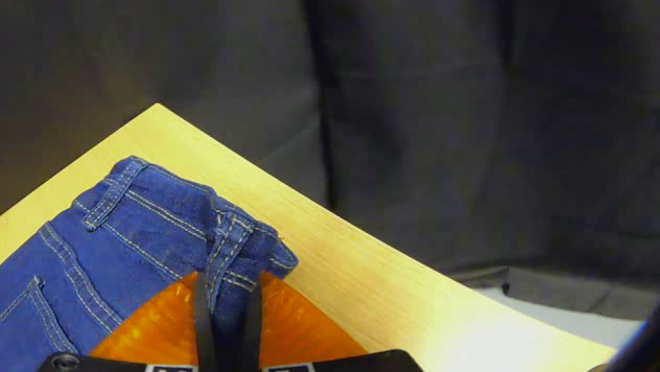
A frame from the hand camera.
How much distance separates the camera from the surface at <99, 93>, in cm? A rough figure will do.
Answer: Roughly 24 cm.
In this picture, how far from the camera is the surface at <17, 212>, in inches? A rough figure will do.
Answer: Looks like 8 in.
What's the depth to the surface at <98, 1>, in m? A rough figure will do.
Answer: Roughly 0.18 m from the viewpoint.
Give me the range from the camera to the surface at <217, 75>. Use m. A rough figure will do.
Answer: Maybe 0.34 m.
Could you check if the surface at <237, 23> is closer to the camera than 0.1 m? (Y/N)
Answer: N
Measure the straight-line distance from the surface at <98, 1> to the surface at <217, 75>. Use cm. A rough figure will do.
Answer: About 17 cm, straight-line.
